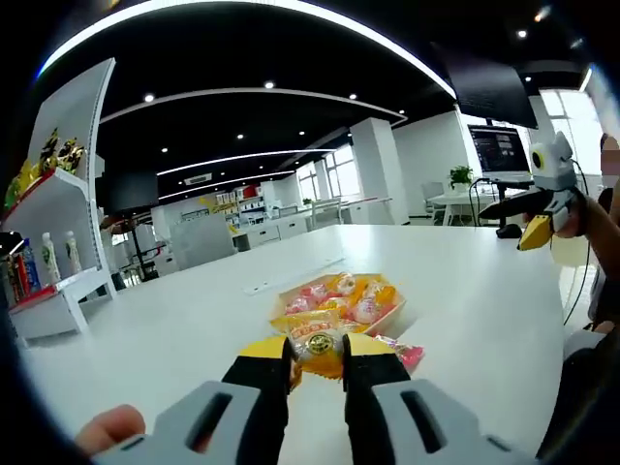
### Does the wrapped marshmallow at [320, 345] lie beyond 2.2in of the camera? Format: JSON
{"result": true}

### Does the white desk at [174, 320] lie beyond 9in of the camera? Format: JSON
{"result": true}

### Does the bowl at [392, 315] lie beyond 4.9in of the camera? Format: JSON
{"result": true}

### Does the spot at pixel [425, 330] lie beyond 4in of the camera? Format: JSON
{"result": true}

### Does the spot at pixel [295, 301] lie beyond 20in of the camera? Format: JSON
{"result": false}

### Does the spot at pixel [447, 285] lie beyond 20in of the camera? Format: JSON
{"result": false}

